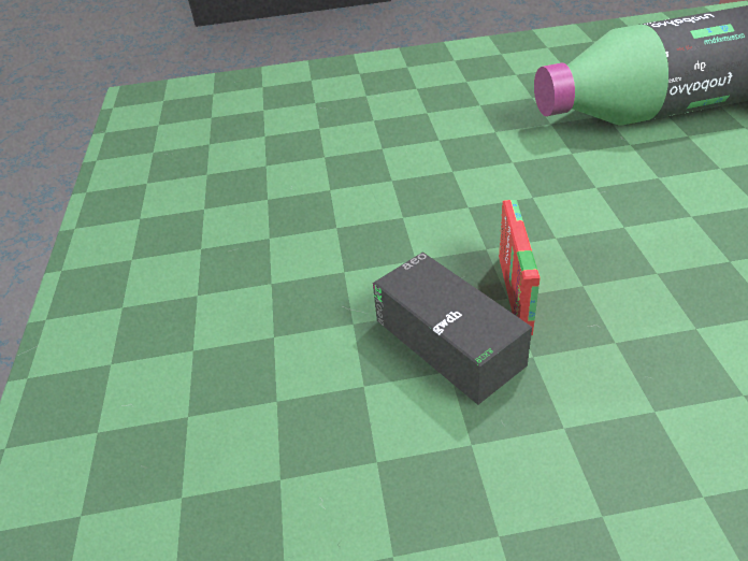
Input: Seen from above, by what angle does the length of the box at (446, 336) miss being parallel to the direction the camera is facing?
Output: Roughly 35°.
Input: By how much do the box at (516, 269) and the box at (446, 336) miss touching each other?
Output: Roughly 10 mm.
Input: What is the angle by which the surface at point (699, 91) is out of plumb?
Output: Roughly 6°.
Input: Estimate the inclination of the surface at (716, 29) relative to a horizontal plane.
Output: Roughly 24°.
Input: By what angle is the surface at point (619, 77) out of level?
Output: Roughly 64°.
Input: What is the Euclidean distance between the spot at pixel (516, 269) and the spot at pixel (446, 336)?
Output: Roughly 49 mm.
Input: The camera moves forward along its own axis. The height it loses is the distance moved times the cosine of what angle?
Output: Roughly 47°.
